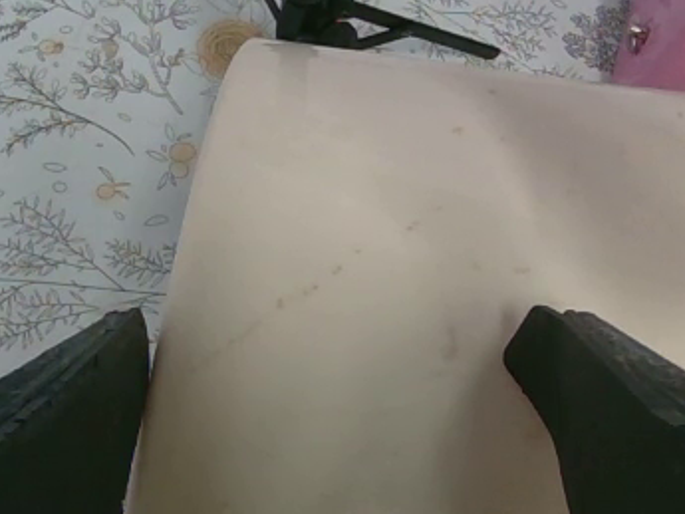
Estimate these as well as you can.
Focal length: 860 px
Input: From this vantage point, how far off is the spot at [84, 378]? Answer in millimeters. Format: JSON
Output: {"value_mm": 109}
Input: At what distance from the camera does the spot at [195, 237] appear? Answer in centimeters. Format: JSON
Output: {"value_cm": 15.7}
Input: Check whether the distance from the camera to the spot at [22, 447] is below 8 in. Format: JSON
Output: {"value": true}
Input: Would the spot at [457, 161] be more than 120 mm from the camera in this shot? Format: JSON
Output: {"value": true}
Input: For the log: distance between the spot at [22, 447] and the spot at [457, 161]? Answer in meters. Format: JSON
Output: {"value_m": 0.104}
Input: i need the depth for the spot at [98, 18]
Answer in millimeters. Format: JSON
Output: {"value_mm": 453}
